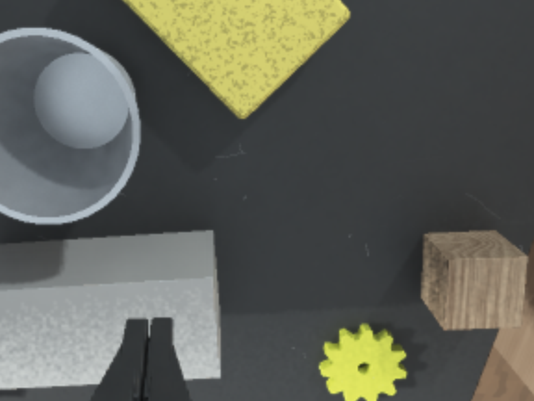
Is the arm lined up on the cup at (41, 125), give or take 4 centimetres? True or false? false
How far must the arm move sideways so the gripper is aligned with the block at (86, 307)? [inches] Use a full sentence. The side-to-side move that centers the gripper on the block at (86, 307) is 1.4 inches left.
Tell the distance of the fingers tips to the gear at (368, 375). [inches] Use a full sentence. The gap between the jaw tips and the gear at (368, 375) is about 9.2 inches.
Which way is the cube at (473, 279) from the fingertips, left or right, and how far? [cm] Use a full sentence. The lateral shift required before the jaws line up with the cube at (473, 279) is 15.4 centimetres right.
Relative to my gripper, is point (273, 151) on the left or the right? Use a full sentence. Aligning the TCP with point (273, 151) requires a shift to the right.
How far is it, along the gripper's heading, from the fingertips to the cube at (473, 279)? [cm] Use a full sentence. Along where the gripper points, the separation between its tips and the cube at (473, 279) is 13.3 centimetres.
